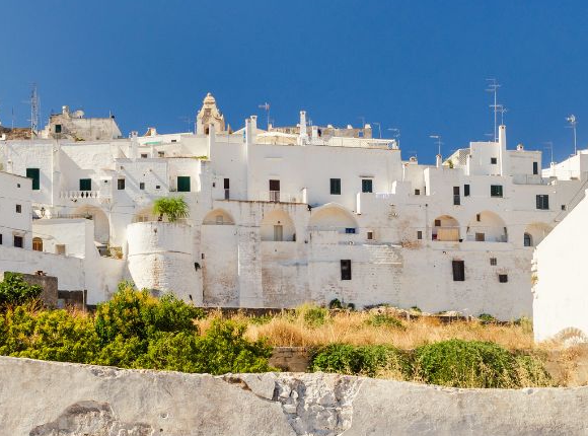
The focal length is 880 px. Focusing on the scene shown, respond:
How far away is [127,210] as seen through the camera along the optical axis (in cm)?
4657

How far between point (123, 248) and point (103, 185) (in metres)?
4.30

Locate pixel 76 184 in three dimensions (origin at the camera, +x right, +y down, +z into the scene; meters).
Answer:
(-12.04, -1.88, 48.17)

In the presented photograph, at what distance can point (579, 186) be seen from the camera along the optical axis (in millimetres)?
53886

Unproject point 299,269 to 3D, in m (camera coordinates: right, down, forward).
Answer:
(0.30, 2.85, 49.08)

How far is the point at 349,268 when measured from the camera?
49.2m

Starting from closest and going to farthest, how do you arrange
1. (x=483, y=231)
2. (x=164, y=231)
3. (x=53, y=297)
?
1. (x=53, y=297)
2. (x=164, y=231)
3. (x=483, y=231)

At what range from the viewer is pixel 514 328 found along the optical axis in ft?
84.0

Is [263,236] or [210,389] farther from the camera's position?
[263,236]

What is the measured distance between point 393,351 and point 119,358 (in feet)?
17.4

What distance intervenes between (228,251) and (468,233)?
48.5 ft

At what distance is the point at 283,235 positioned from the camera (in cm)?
5043

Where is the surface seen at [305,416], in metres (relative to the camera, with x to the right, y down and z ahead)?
(0.06, 1.00, 4.46)

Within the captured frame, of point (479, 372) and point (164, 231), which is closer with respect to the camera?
point (479, 372)

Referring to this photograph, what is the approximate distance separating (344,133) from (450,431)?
58471 millimetres

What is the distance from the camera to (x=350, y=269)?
49.2 m

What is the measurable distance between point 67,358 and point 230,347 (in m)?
2.71

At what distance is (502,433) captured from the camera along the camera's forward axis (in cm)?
451

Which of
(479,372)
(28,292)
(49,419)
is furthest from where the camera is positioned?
(28,292)

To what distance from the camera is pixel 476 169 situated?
5466cm

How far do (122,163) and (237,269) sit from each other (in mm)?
8526

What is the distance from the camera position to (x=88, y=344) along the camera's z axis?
50.4 feet

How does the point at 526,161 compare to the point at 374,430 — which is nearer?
the point at 374,430
